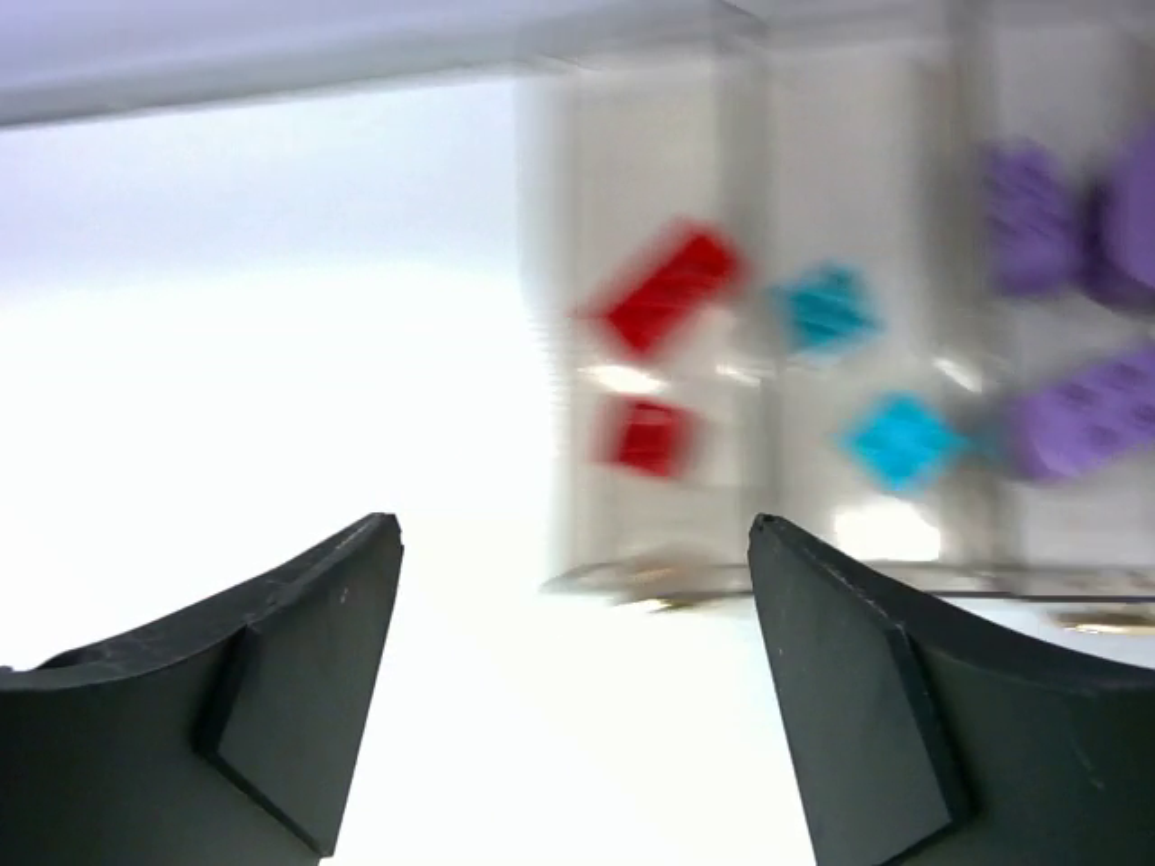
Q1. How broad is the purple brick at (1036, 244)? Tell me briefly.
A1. Approximately 3.2 centimetres.

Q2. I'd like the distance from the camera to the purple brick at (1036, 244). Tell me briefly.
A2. 27.3 centimetres from the camera.

